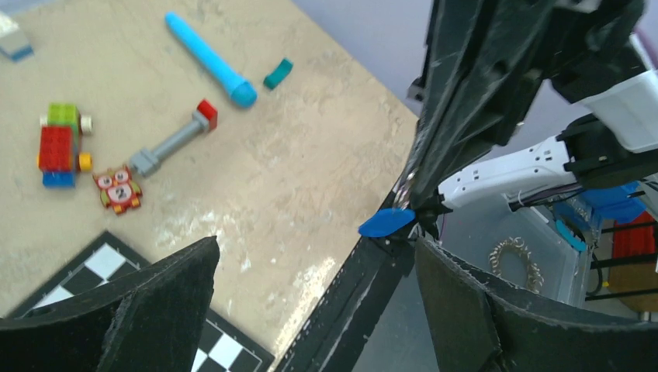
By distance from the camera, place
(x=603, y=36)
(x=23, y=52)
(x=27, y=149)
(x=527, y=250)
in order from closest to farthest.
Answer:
(x=603, y=36), (x=27, y=149), (x=23, y=52), (x=527, y=250)

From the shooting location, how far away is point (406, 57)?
794 mm

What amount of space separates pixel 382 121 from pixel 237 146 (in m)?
0.358

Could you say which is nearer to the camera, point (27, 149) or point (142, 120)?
point (27, 149)

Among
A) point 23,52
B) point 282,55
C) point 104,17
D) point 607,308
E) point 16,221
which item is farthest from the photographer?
point 607,308

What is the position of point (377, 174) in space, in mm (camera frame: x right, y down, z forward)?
(96, -31, 742)

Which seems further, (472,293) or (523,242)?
(523,242)

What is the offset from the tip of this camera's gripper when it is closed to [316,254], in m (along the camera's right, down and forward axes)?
(-0.026, 0.098, 0.472)

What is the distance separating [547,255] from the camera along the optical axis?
2.851 feet

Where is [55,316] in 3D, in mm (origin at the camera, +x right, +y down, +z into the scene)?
(-55, 25, 65)

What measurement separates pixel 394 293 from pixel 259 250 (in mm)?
276

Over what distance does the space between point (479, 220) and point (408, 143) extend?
0.835ft

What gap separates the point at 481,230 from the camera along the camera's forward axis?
0.803 metres

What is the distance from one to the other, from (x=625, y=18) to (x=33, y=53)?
0.765 meters

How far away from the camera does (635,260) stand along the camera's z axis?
1873 millimetres

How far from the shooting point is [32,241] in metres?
0.457

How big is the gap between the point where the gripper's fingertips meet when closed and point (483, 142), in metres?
0.133

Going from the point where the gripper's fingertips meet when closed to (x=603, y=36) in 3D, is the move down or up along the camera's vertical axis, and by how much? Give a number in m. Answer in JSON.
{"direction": "up", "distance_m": 0.134}

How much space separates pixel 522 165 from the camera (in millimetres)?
498

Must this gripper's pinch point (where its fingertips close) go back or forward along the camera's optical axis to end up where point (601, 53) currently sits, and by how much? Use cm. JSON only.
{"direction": "forward", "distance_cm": 9.4}

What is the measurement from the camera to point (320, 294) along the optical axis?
59.8cm

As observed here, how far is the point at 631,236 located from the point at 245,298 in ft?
8.589

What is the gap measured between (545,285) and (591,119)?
0.540 m

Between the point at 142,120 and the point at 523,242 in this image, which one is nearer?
the point at 142,120

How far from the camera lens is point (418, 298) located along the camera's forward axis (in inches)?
26.33

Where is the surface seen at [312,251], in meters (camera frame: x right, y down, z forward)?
(-0.041, 0.116, 0.619)

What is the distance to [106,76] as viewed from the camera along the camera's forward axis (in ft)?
1.888
